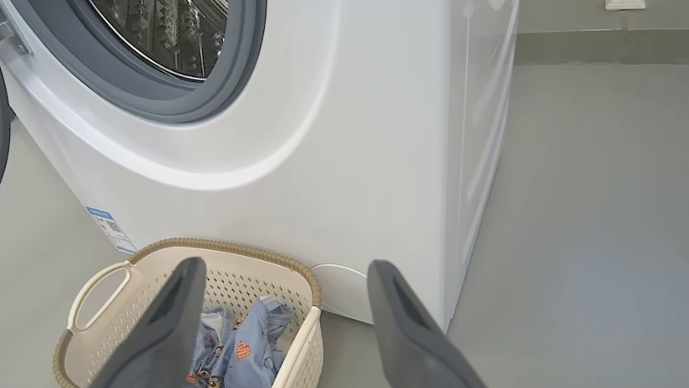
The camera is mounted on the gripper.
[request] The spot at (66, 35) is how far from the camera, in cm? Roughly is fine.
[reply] 41 cm
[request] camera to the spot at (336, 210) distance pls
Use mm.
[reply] 389 mm
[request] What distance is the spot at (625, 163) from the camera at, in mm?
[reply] 691 mm
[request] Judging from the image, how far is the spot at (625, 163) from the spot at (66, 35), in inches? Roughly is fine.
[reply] 31 in
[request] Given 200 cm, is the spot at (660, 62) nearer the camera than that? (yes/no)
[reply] Yes
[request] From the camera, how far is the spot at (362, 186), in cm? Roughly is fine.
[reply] 35 cm
